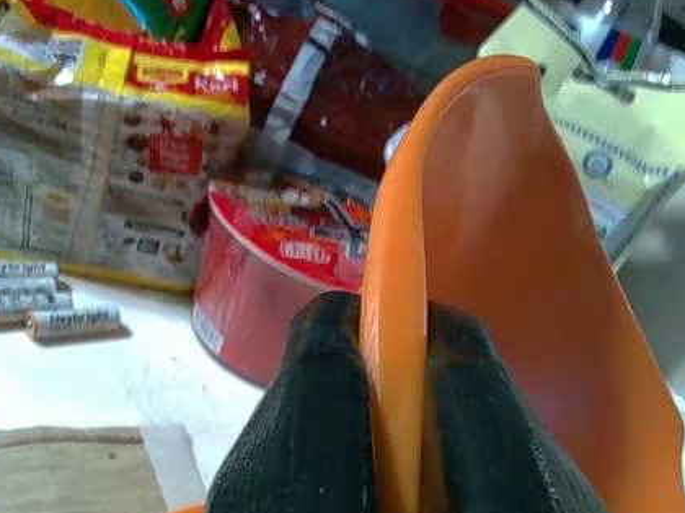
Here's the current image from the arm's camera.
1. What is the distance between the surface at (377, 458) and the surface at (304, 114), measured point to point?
Best guess: 0.352 m.
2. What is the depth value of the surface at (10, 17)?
0.310 m.
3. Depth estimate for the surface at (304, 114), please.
0.402 m.
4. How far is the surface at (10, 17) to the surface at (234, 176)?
approx 0.130 m
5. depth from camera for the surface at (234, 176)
Looks like 0.365 m.
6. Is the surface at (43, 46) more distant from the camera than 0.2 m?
Yep
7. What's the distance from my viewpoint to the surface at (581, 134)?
The camera is 0.421 m from the surface at (581, 134).
